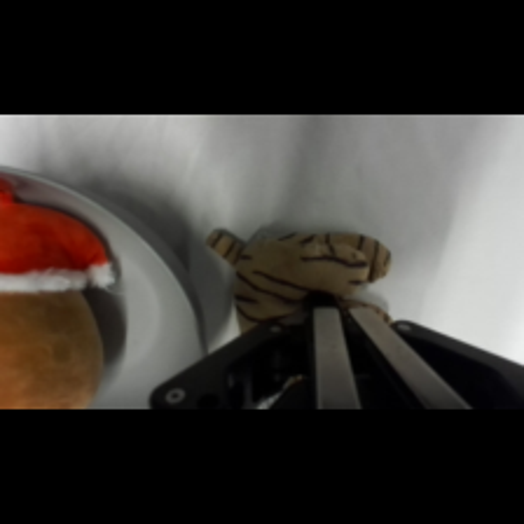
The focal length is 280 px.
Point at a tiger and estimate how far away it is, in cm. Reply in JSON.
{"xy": [298, 274], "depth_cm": 14.8}
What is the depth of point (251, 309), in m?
0.161
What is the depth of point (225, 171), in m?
0.166
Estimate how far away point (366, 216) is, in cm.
17.4
